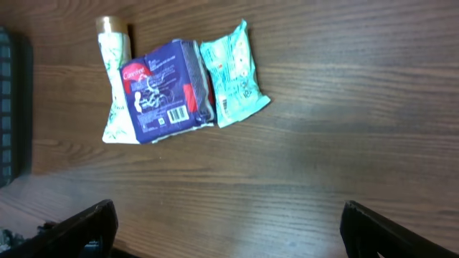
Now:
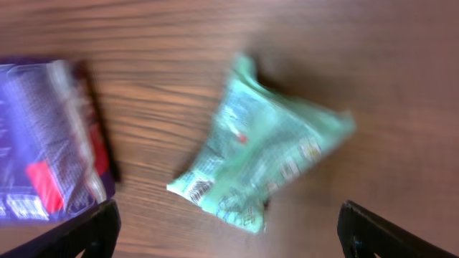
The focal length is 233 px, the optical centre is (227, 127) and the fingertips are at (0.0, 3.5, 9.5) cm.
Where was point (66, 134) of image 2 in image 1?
[200, 73]
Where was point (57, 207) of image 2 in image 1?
[194, 109]
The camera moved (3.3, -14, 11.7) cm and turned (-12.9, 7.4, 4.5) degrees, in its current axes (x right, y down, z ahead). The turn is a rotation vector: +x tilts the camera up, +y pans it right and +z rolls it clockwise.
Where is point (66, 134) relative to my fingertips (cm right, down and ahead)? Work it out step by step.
Match in image 1: (200, 73)
Lens distortion: small
Corrected for the turn = (200, 73) rotated by (12.9, -7.4, -4.5) degrees = (158, 15)
Parallax in y = 15 - 134 = -119 px
Pixels from centre = 15 - 127 = -112 px
Depth = (focal length * move down - pixels from centre * move ahead) / parallax = (233 * (-14) - (-112) * 11.7) / (-119) = (-3262 - (-1310.4)) / (-119) = -1951.6 / (-119) = 16.4 cm
Right of the camera: about -11.5 cm
Down from the camera: about 0.5 cm
Offset = (right, down, depth) - fingertips = (-11.5, 0.5, 16.4) - (0.0, 3.5, 9.5) = (-11.5, -3.0, 6.9) cm
Between the fingers? no
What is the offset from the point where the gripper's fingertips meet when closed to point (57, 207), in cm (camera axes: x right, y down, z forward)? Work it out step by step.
Match in image 1: (194, 109)
Lens distortion: small
Corrected for the turn = (194, 109) rotated by (12.9, -7.4, -4.5) degrees = (157, 57)
Parallax in y = 57 - 207 = -150 px
Pixels from centre = 57 - 127 = -70 px
Depth = (focal length * move down - pixels from centre * move ahead) / parallax = (233 * (-14) - (-70) * 11.7) / (-150) = (-3262 - (-819)) / (-150) = -2443 / (-150) = 16.3 cm
Right of the camera = (x - centre x) * depth / focal length = (57 - 227) * 16.3 / 233 = -11.9 cm
Down from the camera = (y - centre y) * depth / focal length = (207 - 127) * 16.3 / 233 = 5.6 cm
Offset = (right, down, depth) - fingertips = (-11.9, 5.6, 16.3) - (0.0, 3.5, 9.5) = (-11.9, 2.1, 6.8) cm
Between the fingers? no
